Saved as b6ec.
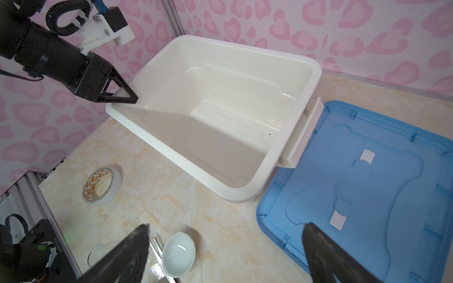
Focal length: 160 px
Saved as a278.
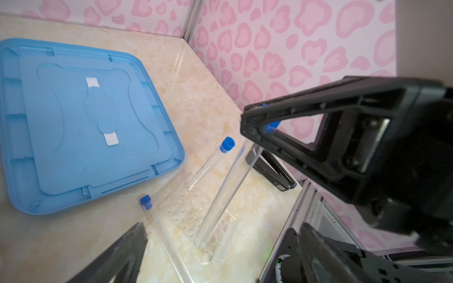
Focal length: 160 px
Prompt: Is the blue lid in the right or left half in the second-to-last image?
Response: Right

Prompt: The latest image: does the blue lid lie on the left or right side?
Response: Left

